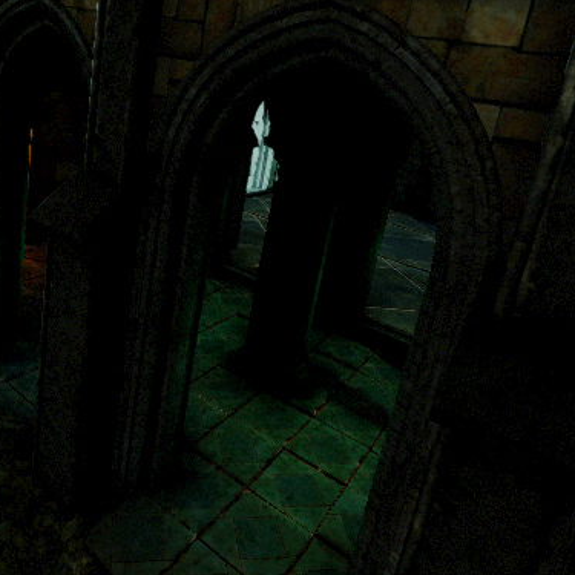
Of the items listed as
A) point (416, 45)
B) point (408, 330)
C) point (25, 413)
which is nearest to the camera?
point (416, 45)

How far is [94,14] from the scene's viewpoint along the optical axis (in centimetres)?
378

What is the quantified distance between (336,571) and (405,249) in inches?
428

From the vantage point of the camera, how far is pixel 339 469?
6.18 meters

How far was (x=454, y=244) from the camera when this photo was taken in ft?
9.82

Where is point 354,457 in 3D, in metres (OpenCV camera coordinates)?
(0.76, 1.96, 6.44)

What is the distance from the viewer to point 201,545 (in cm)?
491

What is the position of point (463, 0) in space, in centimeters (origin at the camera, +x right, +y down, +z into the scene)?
(95, -155, 254)

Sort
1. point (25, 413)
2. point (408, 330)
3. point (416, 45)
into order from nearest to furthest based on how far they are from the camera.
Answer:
1. point (416, 45)
2. point (25, 413)
3. point (408, 330)

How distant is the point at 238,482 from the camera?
18.6 feet

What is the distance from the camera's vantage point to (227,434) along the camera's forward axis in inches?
246

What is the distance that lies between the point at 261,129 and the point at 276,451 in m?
13.6

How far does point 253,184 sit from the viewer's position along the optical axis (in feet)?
60.2

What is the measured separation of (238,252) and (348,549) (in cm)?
753

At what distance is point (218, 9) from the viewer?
3218mm

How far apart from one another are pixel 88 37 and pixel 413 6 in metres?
2.82

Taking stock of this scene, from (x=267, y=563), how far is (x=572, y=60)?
4656mm

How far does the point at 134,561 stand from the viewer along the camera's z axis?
4569 mm

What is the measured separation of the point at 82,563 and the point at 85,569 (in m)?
0.05

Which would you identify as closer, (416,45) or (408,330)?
(416,45)

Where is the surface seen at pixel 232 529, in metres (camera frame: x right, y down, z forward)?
(-0.57, 2.27, 5.15)
